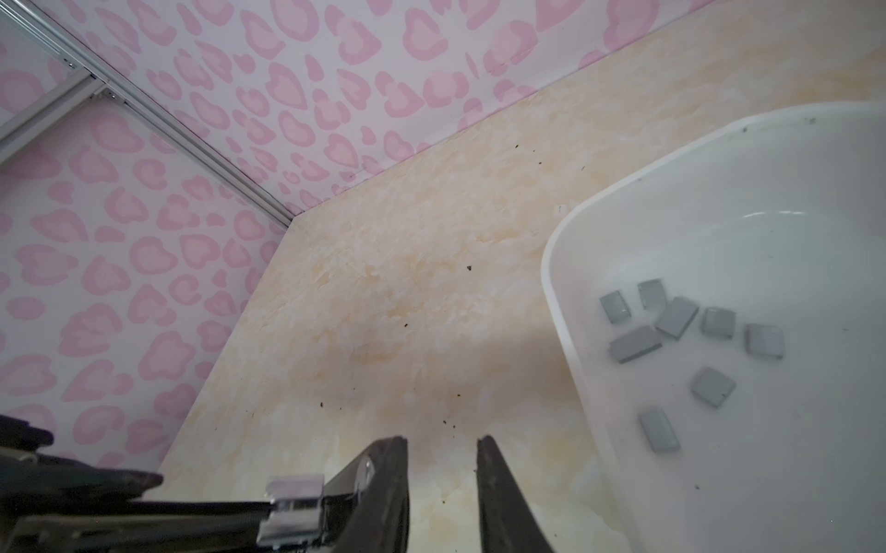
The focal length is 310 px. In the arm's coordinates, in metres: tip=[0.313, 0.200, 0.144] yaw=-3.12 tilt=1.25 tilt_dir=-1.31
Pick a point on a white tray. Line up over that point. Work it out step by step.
White tray: at (556, 267)
Spot straight below the gripper: (573, 500)
Gap right in the image ≈ 0.037 m (measured parallel to the ground, though from here the point appears left of the landing spot)
Gap up in the image ≈ 0.109 m
Image right, in the arm's axes = (cos(yaw), sin(yaw)) = (cos(-3.12), sin(-3.12)) = (-1.000, -0.022)
Image up, in the arm's axes = (-sin(yaw), cos(yaw)) = (0.022, -1.000)
Move = gap right · image right + gap up · image up = 0.037 · (-1.000, -0.022) + 0.109 · (0.022, -1.000) = (-0.035, -0.110) m
New position = tip + move = (0.313, 0.200) + (-0.035, -0.110) = (0.278, 0.090) m
Distance to move = √((-0.035)² + (-0.110)²) = 0.115 m
Lined up to begin with (within 0.02 m)? 0.115 ≥ 0.02, so no
